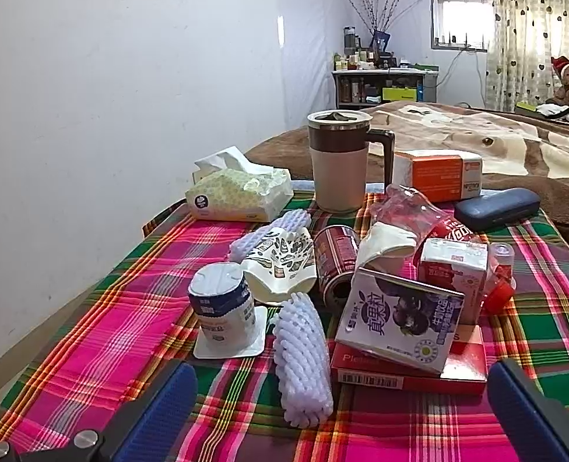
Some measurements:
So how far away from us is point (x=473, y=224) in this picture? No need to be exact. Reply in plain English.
I'd estimate 41 centimeters.

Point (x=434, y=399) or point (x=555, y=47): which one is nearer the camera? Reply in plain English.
Point (x=434, y=399) is in front.

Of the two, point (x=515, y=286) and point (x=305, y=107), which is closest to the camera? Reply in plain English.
That's point (x=515, y=286).

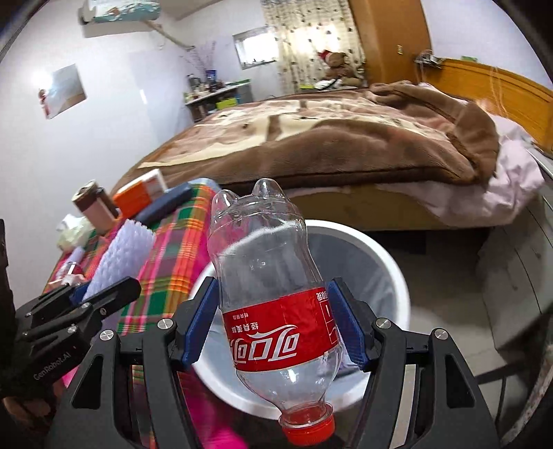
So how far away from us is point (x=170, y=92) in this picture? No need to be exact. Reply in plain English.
I'd estimate 183 centimeters.

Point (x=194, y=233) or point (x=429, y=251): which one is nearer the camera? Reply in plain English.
Point (x=194, y=233) is in front.

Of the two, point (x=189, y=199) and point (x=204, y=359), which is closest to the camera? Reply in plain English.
That's point (x=204, y=359).

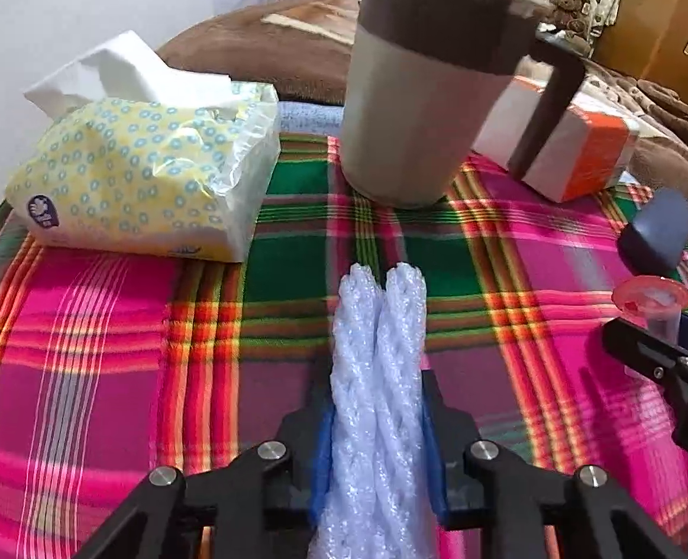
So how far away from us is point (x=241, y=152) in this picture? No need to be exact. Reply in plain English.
I'd estimate 14 centimeters.

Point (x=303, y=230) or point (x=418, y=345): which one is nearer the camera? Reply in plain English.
Point (x=418, y=345) is in front.

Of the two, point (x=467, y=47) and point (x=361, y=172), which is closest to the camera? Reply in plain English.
That's point (x=467, y=47).

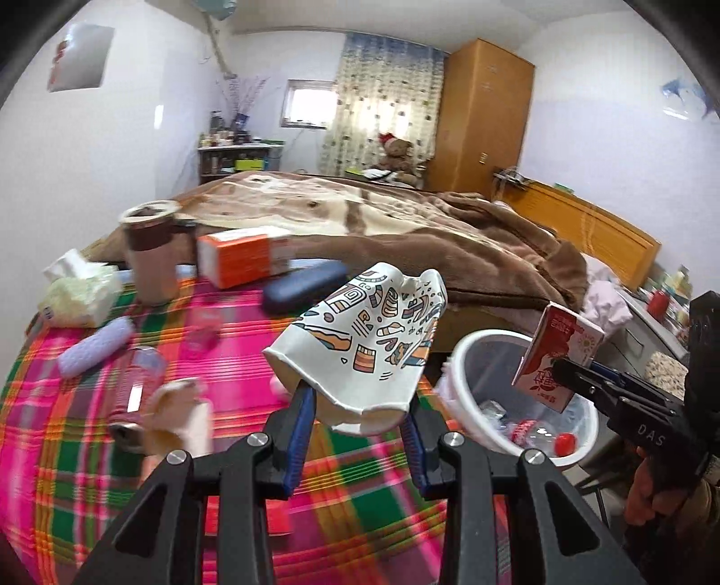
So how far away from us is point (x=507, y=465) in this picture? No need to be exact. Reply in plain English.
I'd estimate 6 centimeters.

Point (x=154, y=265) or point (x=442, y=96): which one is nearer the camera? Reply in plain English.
Point (x=154, y=265) is in front.

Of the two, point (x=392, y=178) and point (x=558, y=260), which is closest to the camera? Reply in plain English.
That's point (x=558, y=260).

